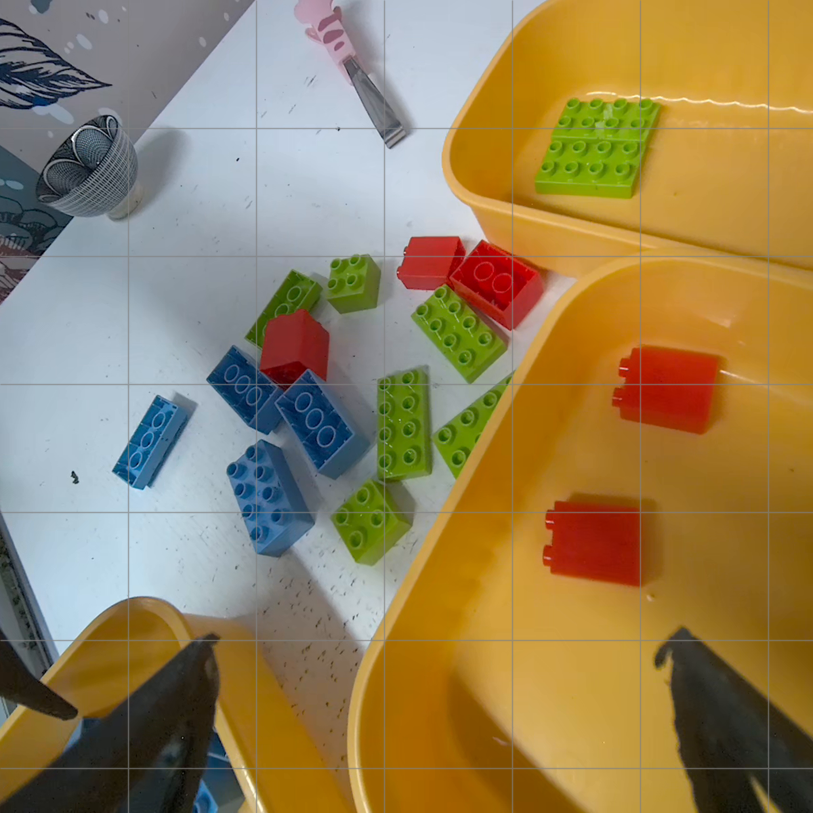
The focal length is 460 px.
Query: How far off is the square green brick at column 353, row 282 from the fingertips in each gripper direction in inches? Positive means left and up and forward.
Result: 2, 0, 10
